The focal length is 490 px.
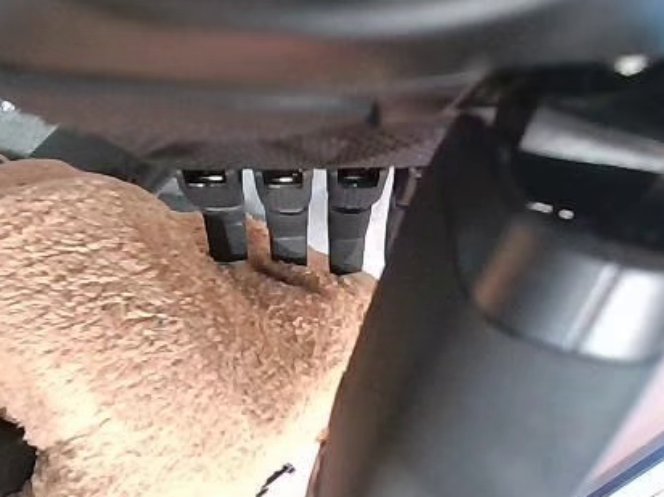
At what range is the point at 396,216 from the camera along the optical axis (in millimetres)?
139

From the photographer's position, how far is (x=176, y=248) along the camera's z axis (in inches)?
5.56

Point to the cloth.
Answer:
[111,359]

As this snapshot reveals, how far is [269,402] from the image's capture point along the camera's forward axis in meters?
0.139

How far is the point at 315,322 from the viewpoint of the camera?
6.20 inches

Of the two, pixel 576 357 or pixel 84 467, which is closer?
pixel 576 357

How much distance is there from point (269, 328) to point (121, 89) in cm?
9.9

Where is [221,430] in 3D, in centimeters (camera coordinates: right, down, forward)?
(-3.1, 5.1, 13.0)

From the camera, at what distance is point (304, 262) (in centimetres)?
16.8

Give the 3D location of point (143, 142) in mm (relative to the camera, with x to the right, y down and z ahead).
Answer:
(-28, -16, 74)

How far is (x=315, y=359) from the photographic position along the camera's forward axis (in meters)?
0.153

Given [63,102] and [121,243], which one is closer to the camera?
[63,102]

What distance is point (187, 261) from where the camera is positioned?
141mm

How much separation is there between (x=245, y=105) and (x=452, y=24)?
2.5cm

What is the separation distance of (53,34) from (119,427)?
0.324 feet

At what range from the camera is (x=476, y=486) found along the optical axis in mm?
63

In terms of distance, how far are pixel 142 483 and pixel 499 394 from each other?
0.355 ft
